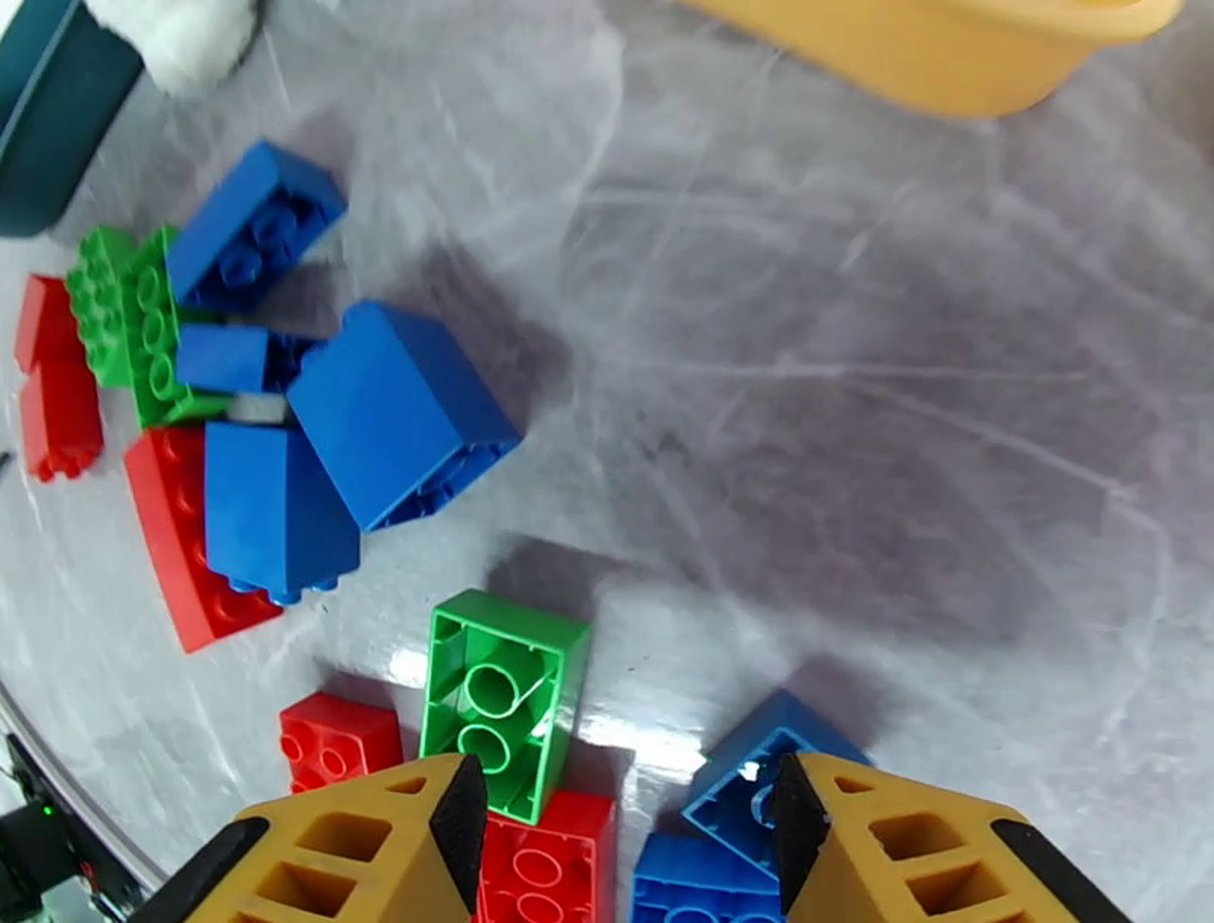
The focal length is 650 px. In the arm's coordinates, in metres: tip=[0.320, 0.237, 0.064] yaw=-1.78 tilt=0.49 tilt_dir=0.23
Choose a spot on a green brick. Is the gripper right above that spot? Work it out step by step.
Green brick: at (503, 702)
Where the gripper would land: (687, 667)
Offset right in the image: about -0.039 m
Offset up in the image: about -0.005 m
Image right, in the arm's axes = (cos(yaw), sin(yaw)) = (cos(-1.78), sin(-1.78)) = (-0.208, -0.978)
Image up, in the arm's axes = (-sin(yaw), cos(yaw)) = (0.978, -0.208)
Move = offset right * image right + offset up * image up = -0.039 * (-0.208, -0.978) + (-0.005) * (0.978, -0.208) = (0.003, 0.039) m
Target = tip + move = (0.320, 0.237) + (0.003, 0.039) = (0.323, 0.276) m
Length of the move = sqrt(0.003^2 + 0.039^2) = 0.039 m
Lined up (within 0.02 m)? 0.039 >= 0.02, so no
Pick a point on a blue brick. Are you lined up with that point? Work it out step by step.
Blue brick: at (756, 778)
Where the gripper would land: (687, 667)
Offset right in the image: about 0.019 m
Offset up in the image: about -0.021 m
Image right, in the arm's axes = (cos(yaw), sin(yaw)) = (cos(-1.78), sin(-1.78)) = (-0.208, -0.978)
Image up, in the arm's axes = (-sin(yaw), cos(yaw)) = (0.978, -0.208)
Move = offset right * image right + offset up * image up = 0.019 * (-0.208, -0.978) + (-0.021) * (0.978, -0.208) = (-0.024, -0.014) m
Target = tip + move = (0.320, 0.237) + (-0.024, -0.014) = (0.296, 0.223) m
Length of the move = sqrt((-0.024)^2 + (-0.014)^2) = 0.028 m
Lined up (within 0.02 m)? 0.028 >= 0.02, so no
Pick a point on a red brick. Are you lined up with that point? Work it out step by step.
Red brick: at (542, 866)
Where the gripper would land: (687, 667)
Offset right in the image: about -0.032 m
Offset up in the image: about -0.052 m
Image right, in the arm's axes = (cos(yaw), sin(yaw)) = (cos(-1.78), sin(-1.78)) = (-0.208, -0.978)
Image up, in the arm's axes = (-sin(yaw), cos(yaw)) = (0.978, -0.208)
Move = offset right * image right + offset up * image up = -0.032 * (-0.208, -0.978) + (-0.052) * (0.978, -0.208) = (-0.044, 0.042) m
Target = tip + move = (0.320, 0.237) + (-0.044, 0.042) = (0.276, 0.279) m
Length of the move = sqrt((-0.044)^2 + 0.042^2) = 0.061 m
Lined up (within 0.02 m)? 0.061 >= 0.02, so no
